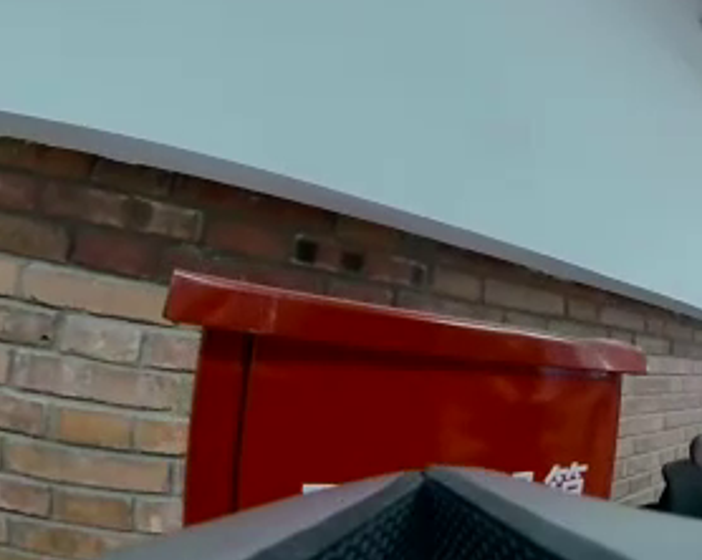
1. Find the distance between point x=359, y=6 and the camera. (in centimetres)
51.0
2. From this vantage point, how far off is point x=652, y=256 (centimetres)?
72.7
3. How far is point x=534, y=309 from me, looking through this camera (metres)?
0.733
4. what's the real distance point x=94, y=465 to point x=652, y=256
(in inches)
45.1
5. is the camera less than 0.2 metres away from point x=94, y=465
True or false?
false
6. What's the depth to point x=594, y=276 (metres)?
0.655
